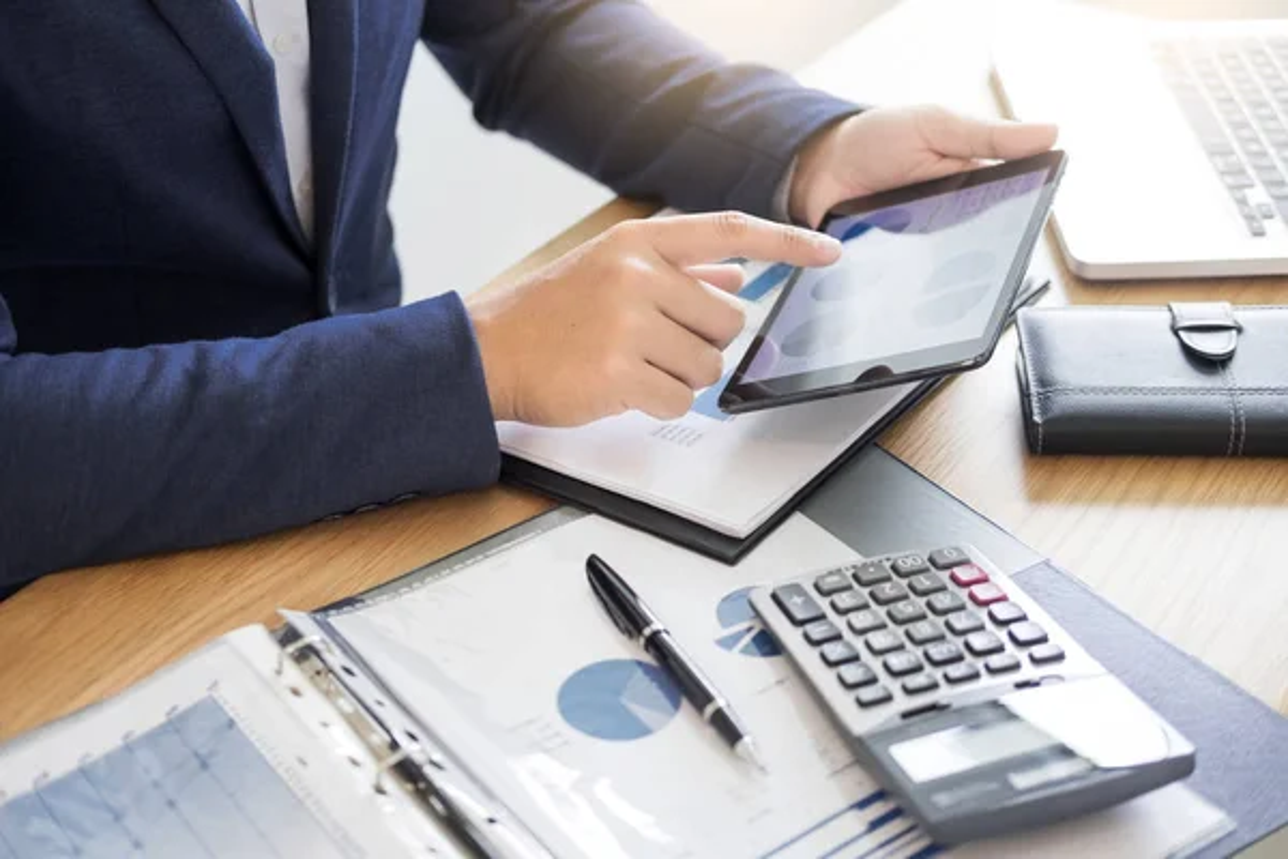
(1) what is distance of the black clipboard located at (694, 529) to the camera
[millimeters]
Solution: 906
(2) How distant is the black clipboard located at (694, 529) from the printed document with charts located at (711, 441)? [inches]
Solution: 2.4
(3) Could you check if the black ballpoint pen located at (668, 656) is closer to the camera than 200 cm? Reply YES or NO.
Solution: YES.
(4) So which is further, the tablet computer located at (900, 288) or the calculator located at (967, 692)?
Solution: tablet computer
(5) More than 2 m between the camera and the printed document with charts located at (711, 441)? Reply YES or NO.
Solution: NO.
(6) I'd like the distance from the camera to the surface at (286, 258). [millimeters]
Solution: 1111
